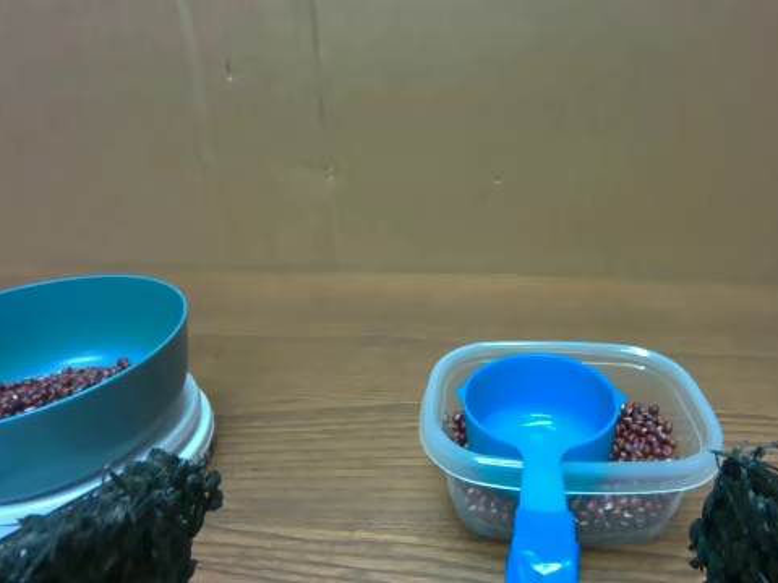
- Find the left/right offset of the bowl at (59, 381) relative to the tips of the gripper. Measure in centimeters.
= left: 27.1
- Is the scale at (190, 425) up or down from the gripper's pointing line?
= down
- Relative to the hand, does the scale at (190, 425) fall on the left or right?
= left
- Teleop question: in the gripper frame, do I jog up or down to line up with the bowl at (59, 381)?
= down
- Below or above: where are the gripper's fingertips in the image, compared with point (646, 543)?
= above
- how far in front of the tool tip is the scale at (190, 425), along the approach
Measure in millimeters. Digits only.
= 197
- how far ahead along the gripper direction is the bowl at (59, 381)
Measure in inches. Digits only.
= 8.6
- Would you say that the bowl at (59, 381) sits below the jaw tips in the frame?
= no
